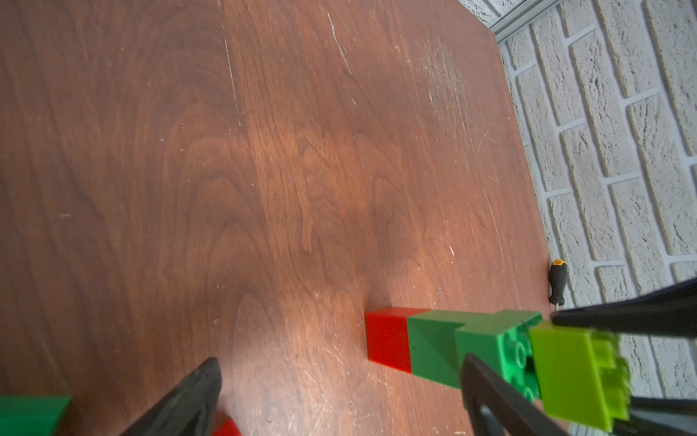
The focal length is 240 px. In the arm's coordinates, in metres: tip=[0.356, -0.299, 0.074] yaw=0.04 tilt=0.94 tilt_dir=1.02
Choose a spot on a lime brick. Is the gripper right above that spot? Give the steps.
Lime brick: at (582, 368)
Where the gripper would land: (282, 342)
Gap right in the image ≈ 0.069 m
Gap up in the image ≈ -0.002 m
Image right, in the arm's axes = (cos(yaw), sin(yaw)) = (cos(0.04), sin(0.04)) = (0.999, 0.040)
Image up, in the arm's axes = (-sin(yaw), cos(yaw)) = (-0.040, 0.999)
Move = gap right × image right + gap up × image up = 0.069 × (0.999, 0.040) + (-0.002) × (-0.040, 0.999) = (0.069, 0.001) m
Goal = tip + move = (0.356, -0.299) + (0.069, 0.001) = (0.425, -0.298) m
Distance to move = √(0.069² + 0.001²) = 0.069 m
Lined up (within 0.02 m)? 0.069 ≥ 0.02, so no
